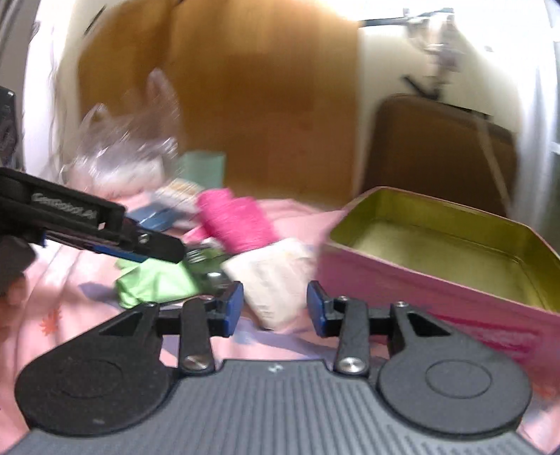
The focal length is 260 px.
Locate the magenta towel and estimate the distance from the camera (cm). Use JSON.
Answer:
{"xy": [237, 220], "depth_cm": 33.0}

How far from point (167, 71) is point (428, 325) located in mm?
642

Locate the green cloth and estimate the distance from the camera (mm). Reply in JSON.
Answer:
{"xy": [152, 280], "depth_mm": 228}

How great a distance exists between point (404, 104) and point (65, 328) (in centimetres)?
59.2

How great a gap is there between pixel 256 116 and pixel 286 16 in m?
0.23

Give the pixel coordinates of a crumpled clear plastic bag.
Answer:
(121,150)

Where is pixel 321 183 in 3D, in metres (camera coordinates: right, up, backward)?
(0.084, 0.089, -0.524)

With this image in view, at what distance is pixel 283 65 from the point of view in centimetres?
44.0

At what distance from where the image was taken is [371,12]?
1.232ft

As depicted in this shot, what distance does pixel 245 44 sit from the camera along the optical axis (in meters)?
0.44

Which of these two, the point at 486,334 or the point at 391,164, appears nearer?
the point at 486,334

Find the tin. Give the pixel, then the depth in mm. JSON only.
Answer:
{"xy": [421, 287], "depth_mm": 153}

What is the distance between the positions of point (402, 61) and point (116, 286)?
1.929 feet

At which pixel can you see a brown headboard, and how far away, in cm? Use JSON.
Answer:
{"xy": [438, 146], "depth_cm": 42.8}

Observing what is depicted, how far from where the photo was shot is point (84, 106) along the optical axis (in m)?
0.55

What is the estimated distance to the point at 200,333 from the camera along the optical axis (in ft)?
0.23

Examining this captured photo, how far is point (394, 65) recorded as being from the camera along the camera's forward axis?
41.2 centimetres

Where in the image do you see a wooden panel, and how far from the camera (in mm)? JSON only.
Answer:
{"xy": [261, 86], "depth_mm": 464}

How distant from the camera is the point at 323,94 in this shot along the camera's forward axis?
446mm

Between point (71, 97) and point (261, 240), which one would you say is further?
point (71, 97)

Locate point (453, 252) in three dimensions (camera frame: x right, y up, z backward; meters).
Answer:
(0.283, -0.041, -0.363)

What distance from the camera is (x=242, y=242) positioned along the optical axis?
0.918 ft

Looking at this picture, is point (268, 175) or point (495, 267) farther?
point (268, 175)
